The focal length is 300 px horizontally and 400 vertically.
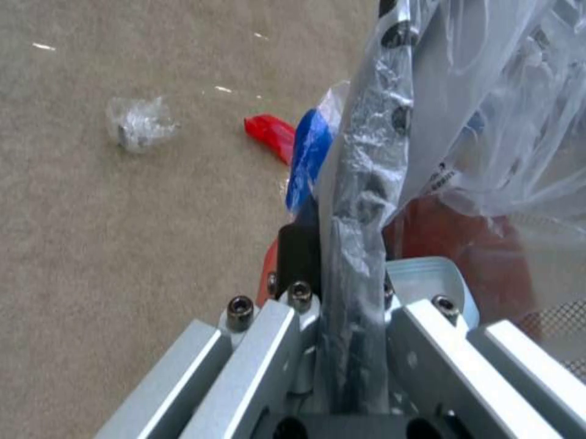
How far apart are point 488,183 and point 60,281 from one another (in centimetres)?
48.8

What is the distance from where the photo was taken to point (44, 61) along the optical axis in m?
0.512

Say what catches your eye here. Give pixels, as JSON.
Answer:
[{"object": "crumpled clear plastic wad", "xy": [137, 121]}]

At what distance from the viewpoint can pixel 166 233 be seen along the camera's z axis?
48.2 centimetres

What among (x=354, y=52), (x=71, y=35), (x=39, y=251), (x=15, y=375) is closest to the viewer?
(x=15, y=375)

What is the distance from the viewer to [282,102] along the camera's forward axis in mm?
726

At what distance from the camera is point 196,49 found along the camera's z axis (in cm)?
67.7

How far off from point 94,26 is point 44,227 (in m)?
0.345

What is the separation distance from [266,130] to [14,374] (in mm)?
469

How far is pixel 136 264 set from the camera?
445 millimetres

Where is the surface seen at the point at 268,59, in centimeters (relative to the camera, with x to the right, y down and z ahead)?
(-6.4, -31.3, 77.1)

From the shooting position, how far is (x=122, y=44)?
0.596 meters

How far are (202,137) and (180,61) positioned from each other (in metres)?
0.161

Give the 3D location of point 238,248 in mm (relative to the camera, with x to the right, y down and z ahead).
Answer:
(-96, 37, 525)

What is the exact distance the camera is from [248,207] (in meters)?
0.567

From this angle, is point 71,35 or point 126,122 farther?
point 71,35

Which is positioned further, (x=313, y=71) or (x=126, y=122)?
(x=313, y=71)

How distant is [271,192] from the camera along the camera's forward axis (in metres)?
0.604
